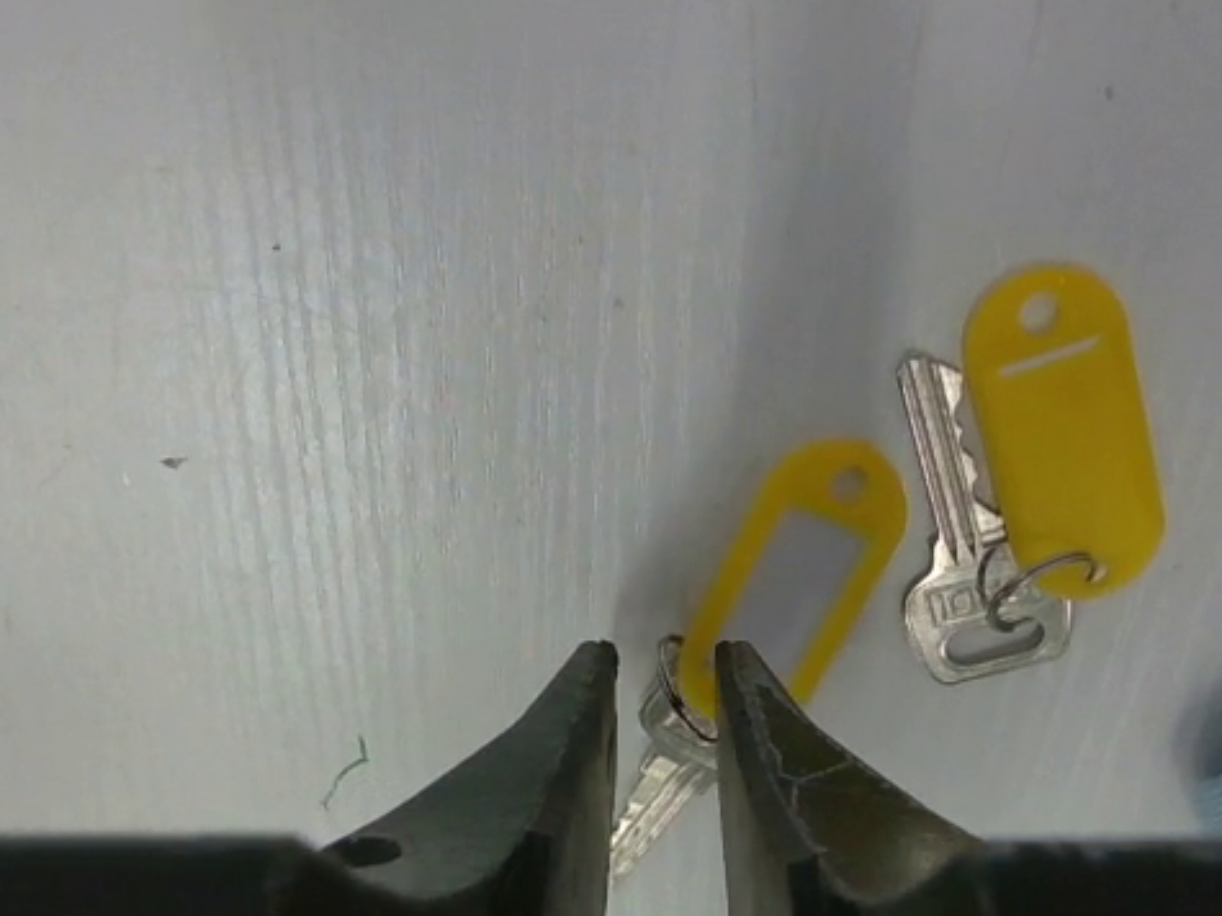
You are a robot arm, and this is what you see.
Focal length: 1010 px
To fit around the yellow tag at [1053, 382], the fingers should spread 0.02 m.
